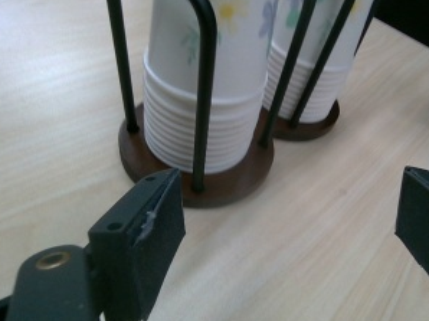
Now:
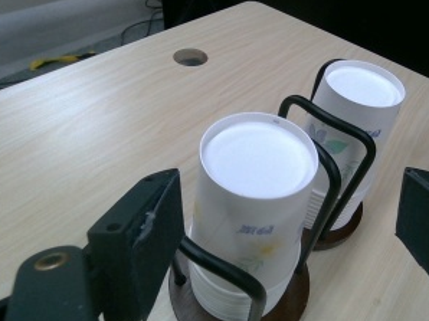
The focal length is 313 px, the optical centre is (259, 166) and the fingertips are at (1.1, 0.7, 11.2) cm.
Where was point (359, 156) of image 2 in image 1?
[337, 7]
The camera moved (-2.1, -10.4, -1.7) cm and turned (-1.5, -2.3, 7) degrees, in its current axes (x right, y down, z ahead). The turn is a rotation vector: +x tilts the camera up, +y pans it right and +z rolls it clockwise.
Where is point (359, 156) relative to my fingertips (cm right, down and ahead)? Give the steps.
Match in image 1: (337, 7)
Lens distortion: small
Corrected for the turn = (337, 7) rotated by (1.5, 2.3, -7) degrees = (331, -14)
Shift in y = -14 - 156 = -170 px
Pixels from centre = -14 - 166 = -180 px
Depth = (focal length × move down - pixels from centre × move ahead) / shift = (313 × (-10.4) - (-180) × (-1.7)) / (-170) = (-3255.2 - 306) / (-170) = -3561.2 / (-170) = 20.9 cm
Right of the camera = (x - centre x) × depth / focal length = (359 - 259) × 20.9 / 313 = 6.7 cm
Down from the camera = (y - centre y) × depth / focal length = (156 - 166) × 20.9 / 313 = -0.7 cm
From the fingertips = (right, down, depth) - fingertips = (6.7, -0.7, 20.9) - (1.1, 0.7, 11.2) = (5.6, -1.4, 9.7) cm
If I closed now, would that point be between the fingertips? no
